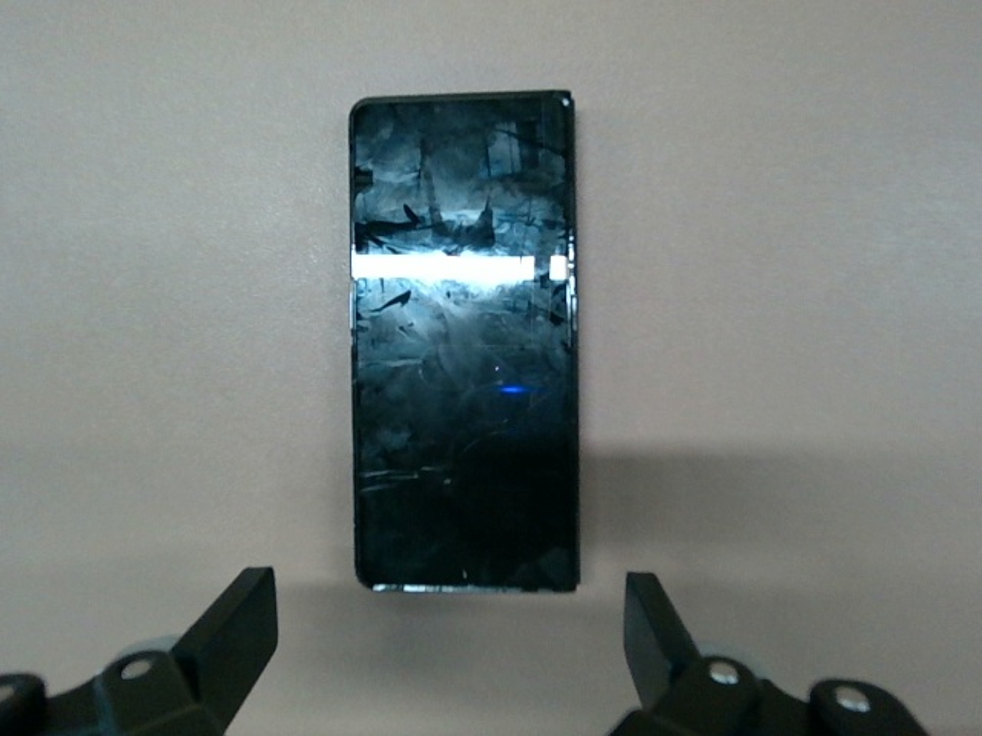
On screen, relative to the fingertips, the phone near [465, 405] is higher.
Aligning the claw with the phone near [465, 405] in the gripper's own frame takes 2 mm right and 46 mm up.
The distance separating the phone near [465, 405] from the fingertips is 53 mm.
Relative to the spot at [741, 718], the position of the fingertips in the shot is higher.
